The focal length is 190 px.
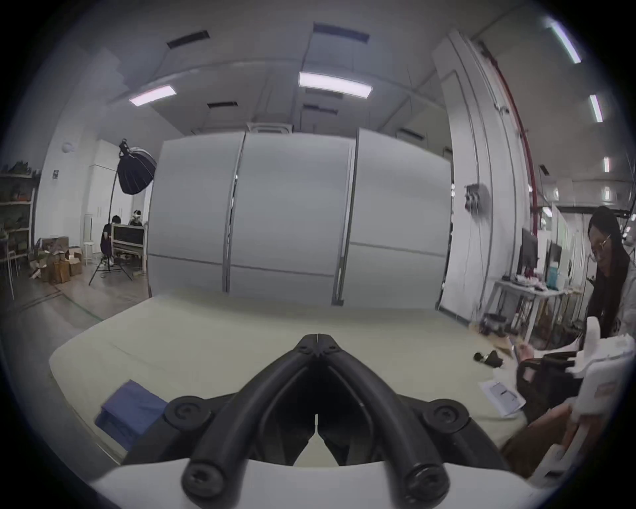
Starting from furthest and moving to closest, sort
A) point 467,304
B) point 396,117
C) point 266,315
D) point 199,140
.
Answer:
point 396,117, point 467,304, point 199,140, point 266,315

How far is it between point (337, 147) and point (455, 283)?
7.772ft

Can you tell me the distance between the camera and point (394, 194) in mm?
1623

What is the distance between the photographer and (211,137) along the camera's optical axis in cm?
137.1

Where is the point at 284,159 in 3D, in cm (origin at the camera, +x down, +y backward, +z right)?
(-83.7, -149.5, -29.2)

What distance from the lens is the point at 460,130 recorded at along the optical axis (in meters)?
1.986

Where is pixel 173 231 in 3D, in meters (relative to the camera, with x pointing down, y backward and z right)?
(-0.227, -1.436, -1.376)

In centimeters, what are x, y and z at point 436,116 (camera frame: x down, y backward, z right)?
(-477.4, -444.8, 406.0)

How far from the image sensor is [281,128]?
3.764 metres

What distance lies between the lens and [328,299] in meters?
1.674

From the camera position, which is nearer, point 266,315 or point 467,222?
point 266,315

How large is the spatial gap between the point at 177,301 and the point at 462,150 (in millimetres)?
3743

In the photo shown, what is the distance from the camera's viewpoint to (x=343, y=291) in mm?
1662

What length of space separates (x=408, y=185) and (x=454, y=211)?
137.1 centimetres

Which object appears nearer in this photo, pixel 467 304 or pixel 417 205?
pixel 417 205

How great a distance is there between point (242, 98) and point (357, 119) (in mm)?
4255

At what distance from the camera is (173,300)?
86.8 centimetres

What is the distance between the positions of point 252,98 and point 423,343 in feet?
24.606

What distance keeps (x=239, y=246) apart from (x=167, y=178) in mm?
1075

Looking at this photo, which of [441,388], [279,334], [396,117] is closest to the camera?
[441,388]

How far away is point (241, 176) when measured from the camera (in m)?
1.470

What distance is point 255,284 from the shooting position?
1.587m

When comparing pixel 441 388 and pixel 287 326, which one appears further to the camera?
pixel 287 326
